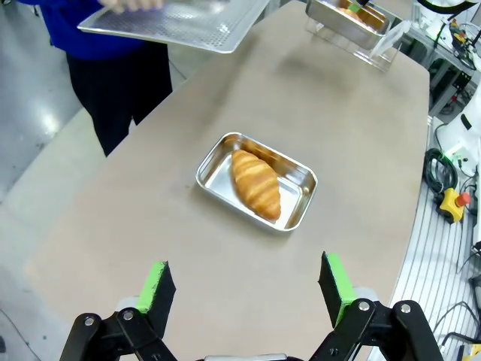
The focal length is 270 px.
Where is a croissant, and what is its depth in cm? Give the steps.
Position in the image: (256, 183)
Edges: (250, 154), (262, 216)
Span in the image = √((262 - 250)² + (216 - 154)²) = 63 px
Real span ≈ 11.1 cm
Depth = focal length · real span / span in the image = 270 · 11.1 / 63 = 47.6 cm
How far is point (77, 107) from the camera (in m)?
1.663
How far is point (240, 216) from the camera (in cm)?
46.6
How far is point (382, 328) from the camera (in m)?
0.086
